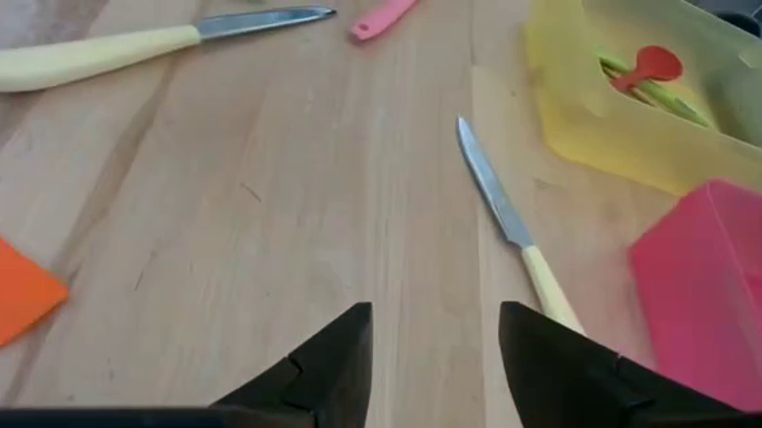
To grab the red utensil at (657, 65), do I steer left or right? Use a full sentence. To bring the tool in line with the red utensil at (657, 65), nudge it right.
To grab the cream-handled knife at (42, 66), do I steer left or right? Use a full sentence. To bring the tool in line with the cream-handled knife at (42, 66), nudge it left.
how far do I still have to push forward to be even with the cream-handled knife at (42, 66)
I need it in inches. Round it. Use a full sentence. The approach-axis offset between the TCP and the cream-handled knife at (42, 66) is 5 in.
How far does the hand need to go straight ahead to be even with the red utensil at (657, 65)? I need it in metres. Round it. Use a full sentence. Moving straight along its axis, the tool tip reaches the level of the red utensil at (657, 65) after 0.34 m.
